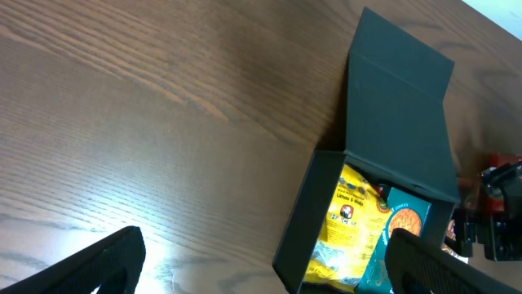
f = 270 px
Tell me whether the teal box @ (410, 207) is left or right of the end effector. Right.
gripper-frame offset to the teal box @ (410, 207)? Right 21.7 cm, down 17.7 cm, forward 23.8 cm.
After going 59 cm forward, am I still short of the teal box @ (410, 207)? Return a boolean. False
